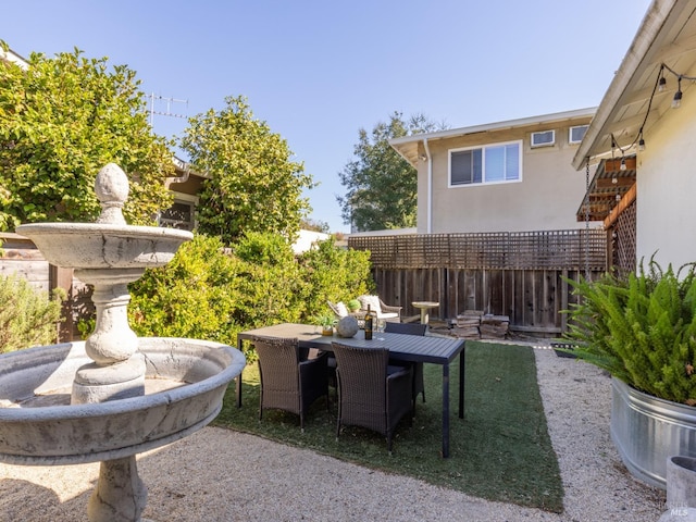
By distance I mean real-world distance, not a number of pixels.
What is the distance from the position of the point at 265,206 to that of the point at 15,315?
5.99m

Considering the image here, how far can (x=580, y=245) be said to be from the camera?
8.41 metres

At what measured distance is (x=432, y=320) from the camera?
9633 mm

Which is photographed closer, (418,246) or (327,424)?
(327,424)

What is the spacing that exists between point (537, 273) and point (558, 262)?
0.50 metres

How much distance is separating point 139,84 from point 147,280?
12.7ft

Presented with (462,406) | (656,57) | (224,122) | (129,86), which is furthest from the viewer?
(224,122)

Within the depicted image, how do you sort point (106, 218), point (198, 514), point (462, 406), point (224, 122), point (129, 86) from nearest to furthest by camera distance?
point (106, 218), point (198, 514), point (462, 406), point (129, 86), point (224, 122)

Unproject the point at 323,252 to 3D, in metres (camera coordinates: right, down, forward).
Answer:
(-0.54, -0.18, 8.19)

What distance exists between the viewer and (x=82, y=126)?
507 centimetres

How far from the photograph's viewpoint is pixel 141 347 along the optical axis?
101 inches

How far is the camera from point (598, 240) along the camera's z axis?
839cm

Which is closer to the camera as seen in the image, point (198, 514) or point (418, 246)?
point (198, 514)

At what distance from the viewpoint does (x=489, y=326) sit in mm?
8406

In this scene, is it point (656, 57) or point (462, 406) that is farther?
point (462, 406)

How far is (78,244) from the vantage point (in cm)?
163

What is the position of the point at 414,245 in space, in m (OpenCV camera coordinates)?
(1.83, -0.43, 10.22)

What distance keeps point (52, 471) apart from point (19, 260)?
218 centimetres

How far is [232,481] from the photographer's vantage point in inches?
111

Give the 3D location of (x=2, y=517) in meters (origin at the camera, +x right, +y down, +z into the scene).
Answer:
(-2.19, 1.62, 2.37)

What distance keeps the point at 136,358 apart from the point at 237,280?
360 centimetres

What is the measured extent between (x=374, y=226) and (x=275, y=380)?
63.8 ft

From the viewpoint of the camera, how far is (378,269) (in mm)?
10648
